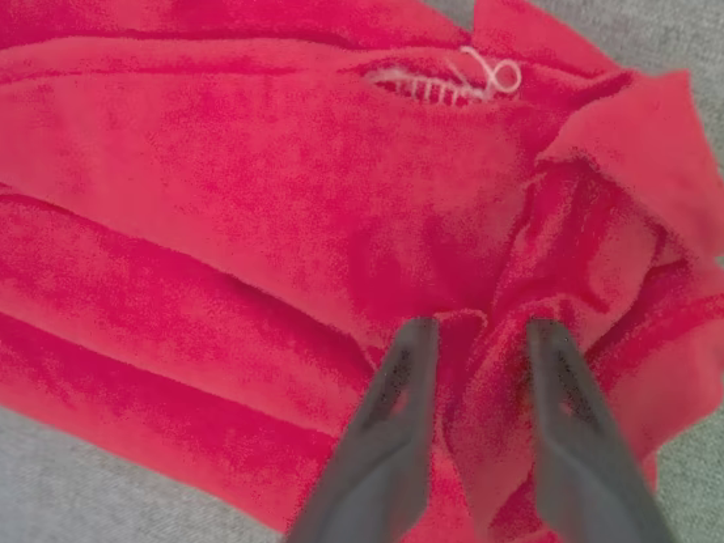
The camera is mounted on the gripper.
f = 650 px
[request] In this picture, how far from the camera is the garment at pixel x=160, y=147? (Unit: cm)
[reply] 13 centimeters.
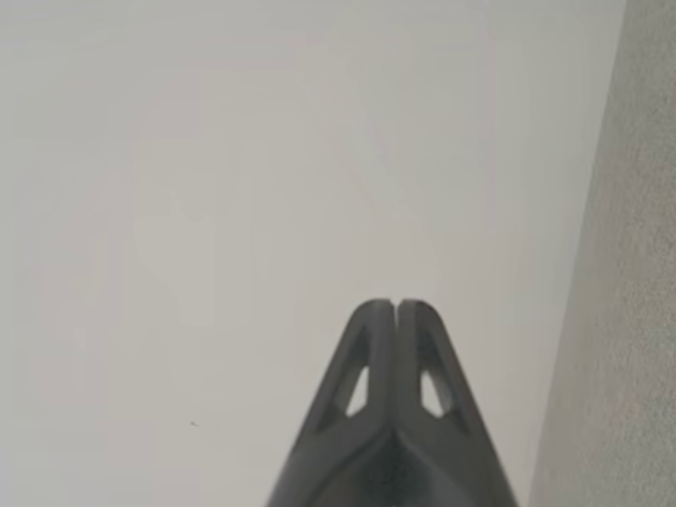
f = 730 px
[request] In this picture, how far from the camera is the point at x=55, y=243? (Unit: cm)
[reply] 61 centimeters.
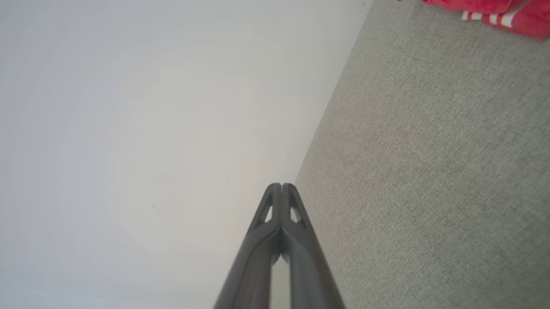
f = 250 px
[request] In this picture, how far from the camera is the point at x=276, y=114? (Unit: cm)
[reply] 59 centimeters.
